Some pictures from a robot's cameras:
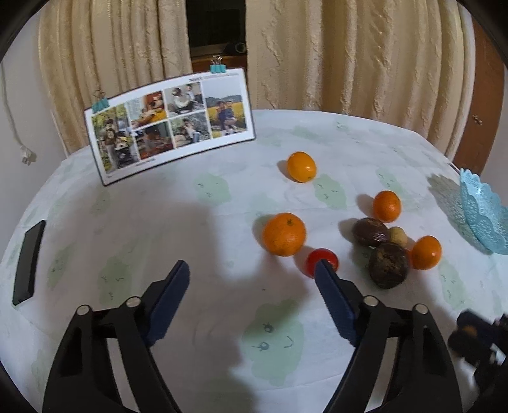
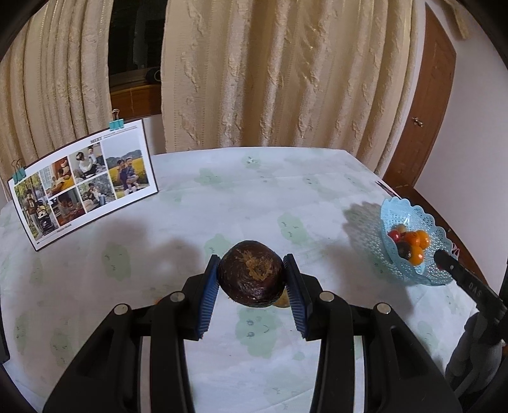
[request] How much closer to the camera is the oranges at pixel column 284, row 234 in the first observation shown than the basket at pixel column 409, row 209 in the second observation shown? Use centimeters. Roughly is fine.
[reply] 17 centimeters.
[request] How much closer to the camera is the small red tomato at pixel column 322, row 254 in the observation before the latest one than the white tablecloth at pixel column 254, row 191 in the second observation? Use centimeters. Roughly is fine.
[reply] 22 centimeters.
